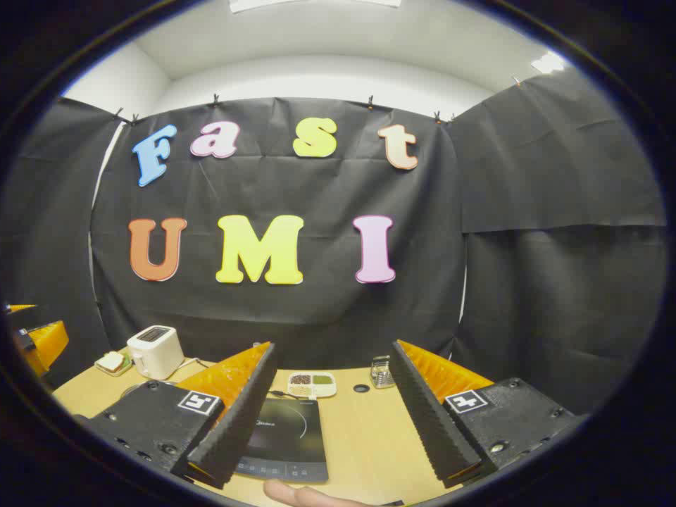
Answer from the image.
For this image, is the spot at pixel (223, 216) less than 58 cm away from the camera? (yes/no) No.
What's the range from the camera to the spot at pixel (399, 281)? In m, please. About 0.916 m.
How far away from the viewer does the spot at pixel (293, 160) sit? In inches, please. About 35.2 in.
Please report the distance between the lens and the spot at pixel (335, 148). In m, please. About 0.918 m.
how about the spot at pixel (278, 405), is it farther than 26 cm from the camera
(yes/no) Yes.
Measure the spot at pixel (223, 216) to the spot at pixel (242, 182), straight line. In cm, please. About 18.3 cm.
